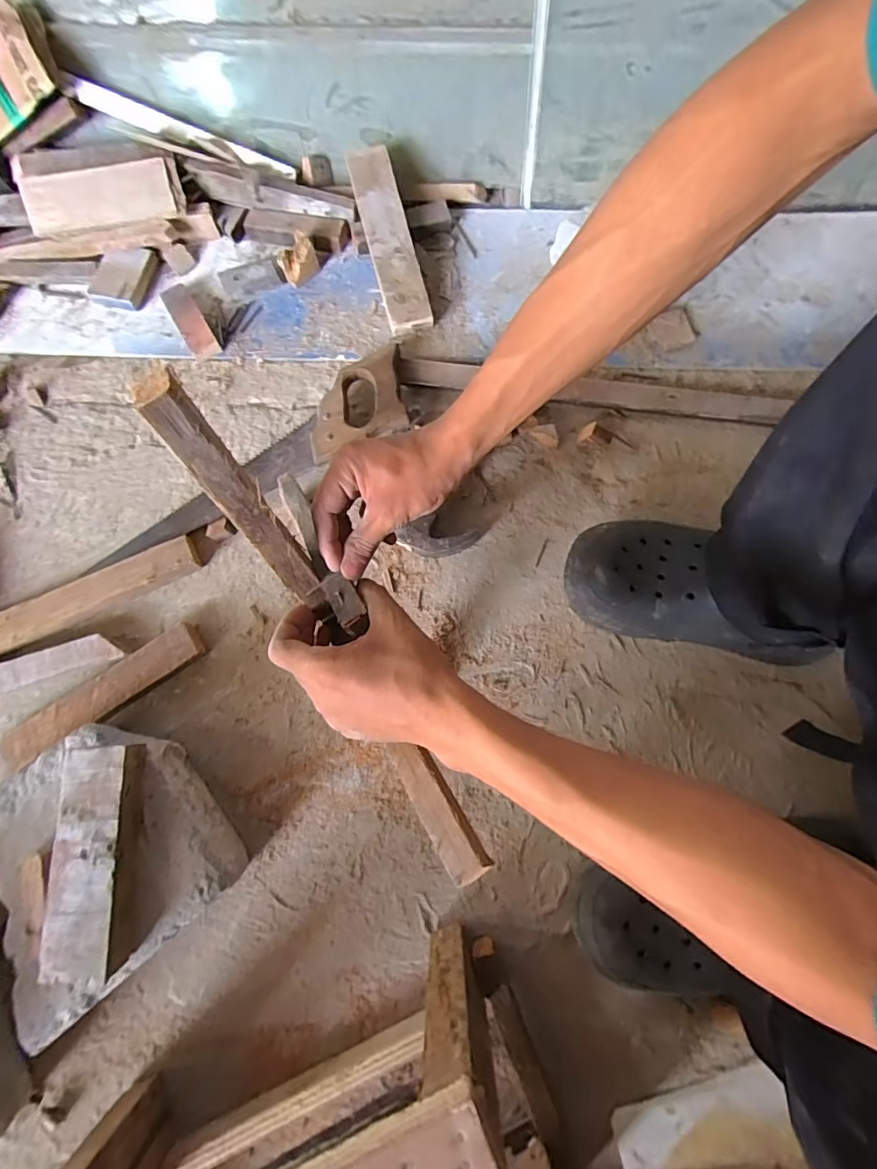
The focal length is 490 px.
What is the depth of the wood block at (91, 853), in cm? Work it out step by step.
Edge pixels: (102, 746), (79, 990)
Actual size ~ 19.8 cm
Apparent size = sqrt((102 - 79)**2 + (990 - 746)**2) = 245 px
Depth = focal length * actual size / apparent size = 490 * 19.8 / 245 = 39.6 cm
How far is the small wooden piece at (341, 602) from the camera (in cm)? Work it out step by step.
Edge pixels: (329, 573), (356, 623)
Actual size ~ 4.0 cm
Apparent size = sqrt((356 - 329)**2 + (623 - 573)**2) = 57 px
Depth = focal length * actual size / apparent size = 490 * 4.0 / 57 = 34.4 cm
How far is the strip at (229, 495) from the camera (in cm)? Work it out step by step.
Edge pixels: (141, 377), (307, 598)
Actual size ~ 17.5 cm
Apparent size = sqrt((307 - 141)**2 + (598 - 377)**2) = 276 px
Depth = focal length * actual size / apparent size = 490 * 17.5 / 276 = 31.1 cm
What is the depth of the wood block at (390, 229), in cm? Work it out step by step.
Edge pixels: (363, 149), (414, 332)
Actual size ~ 22.4 cm
Apparent size = sqrt((414 - 363)**2 + (332 - 149)**2) = 190 px
Depth = focal length * actual size / apparent size = 490 * 22.4 / 190 = 57.8 cm
